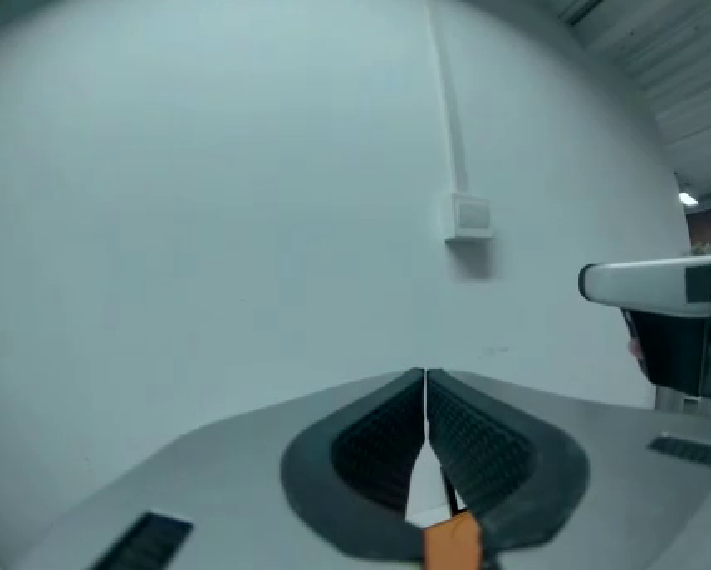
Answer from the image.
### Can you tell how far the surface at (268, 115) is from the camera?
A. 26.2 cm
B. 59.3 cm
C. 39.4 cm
C. 39.4 cm

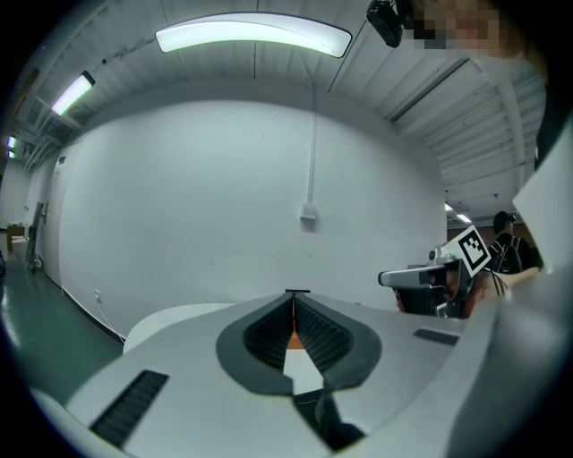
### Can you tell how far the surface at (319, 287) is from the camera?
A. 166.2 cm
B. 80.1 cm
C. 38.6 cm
B. 80.1 cm

